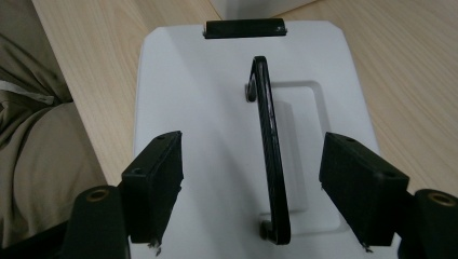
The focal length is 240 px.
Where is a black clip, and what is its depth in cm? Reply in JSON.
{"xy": [244, 27], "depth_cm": 19.8}
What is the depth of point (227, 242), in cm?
14.8
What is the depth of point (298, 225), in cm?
15.3
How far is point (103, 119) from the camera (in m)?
0.199
